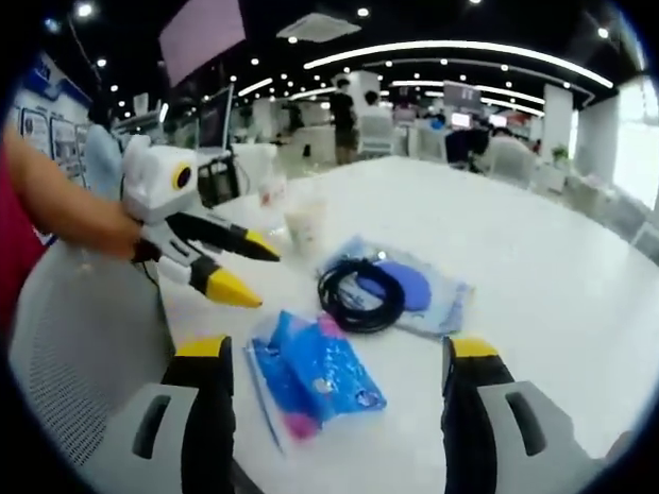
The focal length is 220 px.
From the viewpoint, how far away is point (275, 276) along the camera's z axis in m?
0.344

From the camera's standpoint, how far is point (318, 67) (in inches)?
153.75

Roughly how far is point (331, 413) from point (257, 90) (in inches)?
222.98

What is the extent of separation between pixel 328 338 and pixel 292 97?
17.759 feet

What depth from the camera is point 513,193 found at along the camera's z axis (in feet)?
2.169

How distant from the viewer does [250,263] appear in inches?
14.74

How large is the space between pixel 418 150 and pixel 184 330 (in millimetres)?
3889

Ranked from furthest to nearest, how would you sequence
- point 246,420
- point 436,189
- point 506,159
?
1. point 506,159
2. point 436,189
3. point 246,420

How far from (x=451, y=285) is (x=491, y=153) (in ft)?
6.700

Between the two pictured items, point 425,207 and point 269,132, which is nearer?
point 425,207

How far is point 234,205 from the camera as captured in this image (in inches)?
24.63

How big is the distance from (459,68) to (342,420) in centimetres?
604.2

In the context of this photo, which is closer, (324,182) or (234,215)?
(234,215)

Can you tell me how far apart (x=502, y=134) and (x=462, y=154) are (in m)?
0.498

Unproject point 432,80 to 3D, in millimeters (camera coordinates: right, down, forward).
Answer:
(2351, -3854, 3748)

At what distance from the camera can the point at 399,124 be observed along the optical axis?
311.1 cm

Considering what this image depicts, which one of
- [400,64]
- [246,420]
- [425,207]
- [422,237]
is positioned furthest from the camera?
[400,64]

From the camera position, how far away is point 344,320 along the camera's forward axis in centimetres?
25.1

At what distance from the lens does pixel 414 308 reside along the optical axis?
26.2 cm

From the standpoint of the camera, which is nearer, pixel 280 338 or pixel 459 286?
pixel 280 338

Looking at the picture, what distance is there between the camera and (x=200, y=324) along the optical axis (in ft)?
0.846

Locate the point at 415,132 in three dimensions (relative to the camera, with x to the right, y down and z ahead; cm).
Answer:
(139.6, -188.0, 316.5)

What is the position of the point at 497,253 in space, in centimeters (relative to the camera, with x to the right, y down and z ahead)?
(32.7, 1.5, 35.0)
